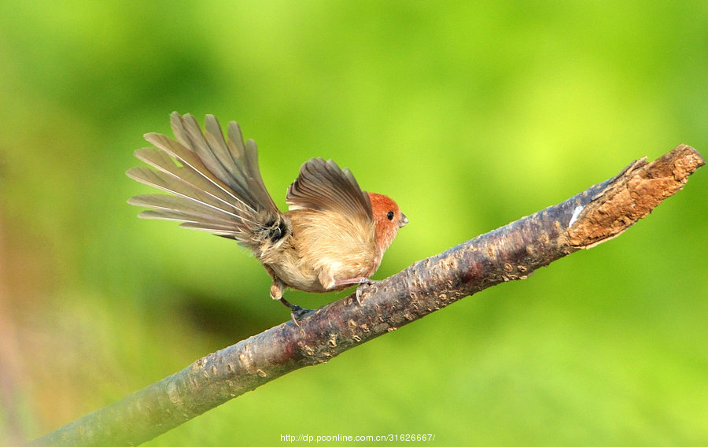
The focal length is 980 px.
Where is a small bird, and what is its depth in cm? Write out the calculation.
Position in the image: (251, 218)
Endpoints: (135, 152), (381, 256)
Apparent size = sqrt((381 - 135)^2 + (256 - 152)^2) = 267 px
Physical size: about 9.6 cm
Distance = focal length * physical size / apparent size = 980 * 9.6 / 267 = 35.2 cm
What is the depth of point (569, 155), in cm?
47.0
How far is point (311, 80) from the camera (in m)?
0.49
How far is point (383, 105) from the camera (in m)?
0.49
